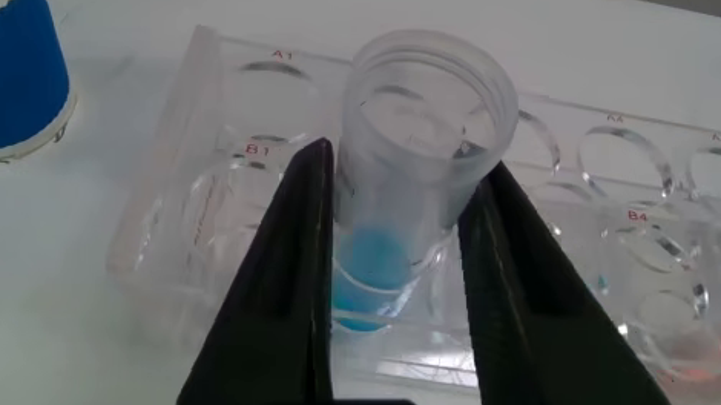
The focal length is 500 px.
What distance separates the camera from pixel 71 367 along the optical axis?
6.33 inches

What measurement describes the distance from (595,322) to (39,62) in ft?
0.619

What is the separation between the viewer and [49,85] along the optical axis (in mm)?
181

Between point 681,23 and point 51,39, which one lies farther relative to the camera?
point 681,23

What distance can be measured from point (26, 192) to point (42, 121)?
1.10 inches

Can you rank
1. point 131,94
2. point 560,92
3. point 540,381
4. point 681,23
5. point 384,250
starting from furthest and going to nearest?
point 681,23 > point 560,92 > point 131,94 > point 384,250 > point 540,381

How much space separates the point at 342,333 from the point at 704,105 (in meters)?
0.238

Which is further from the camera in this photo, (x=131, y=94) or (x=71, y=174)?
(x=131, y=94)

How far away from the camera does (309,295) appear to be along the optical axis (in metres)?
0.081

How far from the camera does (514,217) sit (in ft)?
0.318

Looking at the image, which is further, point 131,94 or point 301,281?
point 131,94

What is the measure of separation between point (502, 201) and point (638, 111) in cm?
20.3

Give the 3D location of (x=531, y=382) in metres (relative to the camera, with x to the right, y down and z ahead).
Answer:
(0.024, 0.025, 0.071)

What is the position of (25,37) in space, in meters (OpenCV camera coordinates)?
(-0.111, -0.054, 0.156)

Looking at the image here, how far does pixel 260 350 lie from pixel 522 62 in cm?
23.7

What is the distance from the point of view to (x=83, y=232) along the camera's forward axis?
18.2cm

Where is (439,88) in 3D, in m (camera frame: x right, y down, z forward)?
(0.017, -0.024, 0.105)

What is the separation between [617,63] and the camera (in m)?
0.276

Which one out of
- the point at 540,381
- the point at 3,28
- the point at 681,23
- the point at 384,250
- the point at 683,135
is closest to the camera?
the point at 540,381

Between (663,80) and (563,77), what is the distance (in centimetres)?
6.1

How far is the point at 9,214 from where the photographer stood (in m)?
0.180

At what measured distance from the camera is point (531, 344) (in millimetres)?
74

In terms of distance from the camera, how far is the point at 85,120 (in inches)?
8.02
